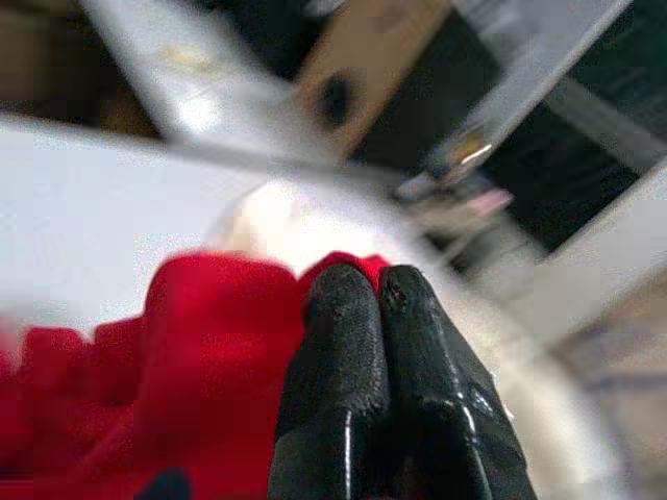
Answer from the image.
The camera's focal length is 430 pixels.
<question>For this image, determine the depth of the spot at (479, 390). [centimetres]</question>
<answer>Around 6.0 centimetres.</answer>
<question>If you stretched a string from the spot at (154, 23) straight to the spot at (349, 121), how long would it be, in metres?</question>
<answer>It's about 0.431 metres.</answer>
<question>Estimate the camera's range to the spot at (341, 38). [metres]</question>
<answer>About 0.852 metres.</answer>
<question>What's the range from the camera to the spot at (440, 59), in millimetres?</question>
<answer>Looks like 794 millimetres.</answer>
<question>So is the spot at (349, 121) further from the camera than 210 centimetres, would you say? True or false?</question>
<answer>false</answer>
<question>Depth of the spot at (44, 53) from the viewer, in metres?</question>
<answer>Close to 0.922 metres.</answer>
